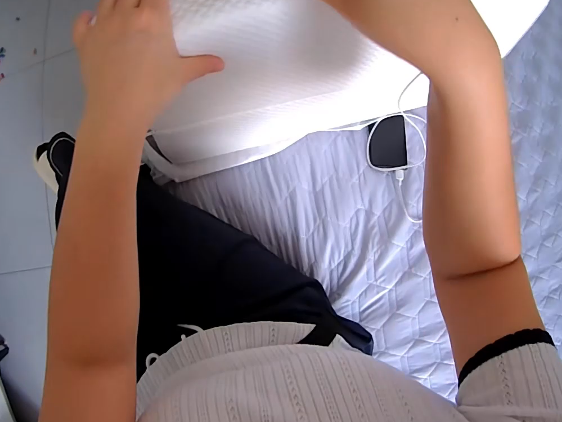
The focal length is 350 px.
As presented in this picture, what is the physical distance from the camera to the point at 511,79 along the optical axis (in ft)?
2.07

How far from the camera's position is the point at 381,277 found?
55.5cm

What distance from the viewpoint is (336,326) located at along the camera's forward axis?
1.385 ft

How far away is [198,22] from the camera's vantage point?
0.24 metres

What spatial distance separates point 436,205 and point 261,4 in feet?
0.67

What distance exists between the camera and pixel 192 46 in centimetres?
25.4

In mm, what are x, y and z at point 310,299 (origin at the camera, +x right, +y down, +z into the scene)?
(39, 115, 440)

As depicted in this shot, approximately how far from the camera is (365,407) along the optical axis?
0.22m

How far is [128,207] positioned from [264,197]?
0.32 m

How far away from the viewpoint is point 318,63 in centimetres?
33.6

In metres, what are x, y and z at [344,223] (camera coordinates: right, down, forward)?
(0.103, 0.021, 0.554)

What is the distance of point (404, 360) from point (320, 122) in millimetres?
435

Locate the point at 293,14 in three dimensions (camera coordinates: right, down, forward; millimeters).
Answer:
(13, -164, 258)

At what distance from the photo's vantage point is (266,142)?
1.790 ft

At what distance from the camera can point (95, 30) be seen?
0.688ft
